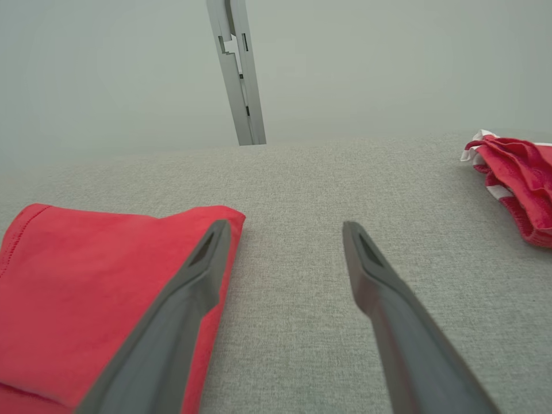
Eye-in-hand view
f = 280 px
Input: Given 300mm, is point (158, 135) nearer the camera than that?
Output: No
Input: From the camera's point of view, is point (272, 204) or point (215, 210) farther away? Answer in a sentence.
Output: That's point (272, 204).
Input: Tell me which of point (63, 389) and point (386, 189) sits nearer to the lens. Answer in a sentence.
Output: Pretty sure it's point (63, 389).
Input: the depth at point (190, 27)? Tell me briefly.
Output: Maybe 615mm.
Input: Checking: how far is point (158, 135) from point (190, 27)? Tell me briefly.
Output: Roughly 284mm.
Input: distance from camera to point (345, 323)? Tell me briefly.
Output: 185mm.
